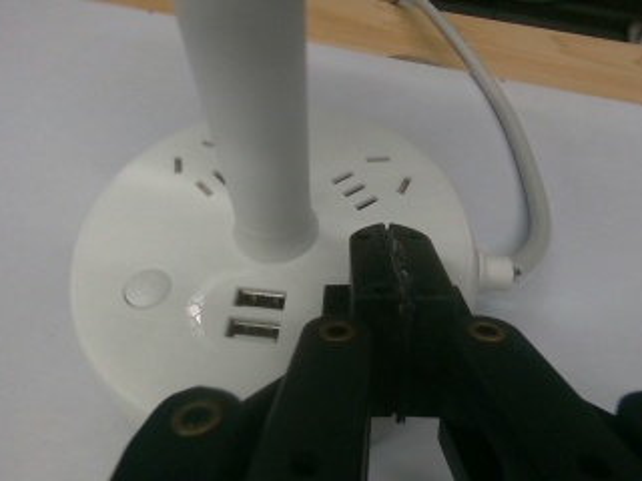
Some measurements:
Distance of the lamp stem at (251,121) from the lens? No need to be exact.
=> 9 cm.
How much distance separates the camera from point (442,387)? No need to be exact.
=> 8 cm.
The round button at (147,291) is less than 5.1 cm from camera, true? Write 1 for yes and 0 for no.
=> 0
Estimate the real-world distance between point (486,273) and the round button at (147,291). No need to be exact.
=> 10 cm.
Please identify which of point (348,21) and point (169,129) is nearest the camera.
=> Point (169,129).
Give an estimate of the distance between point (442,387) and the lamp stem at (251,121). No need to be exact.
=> 6 cm.
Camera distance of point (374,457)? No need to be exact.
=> 12 cm.
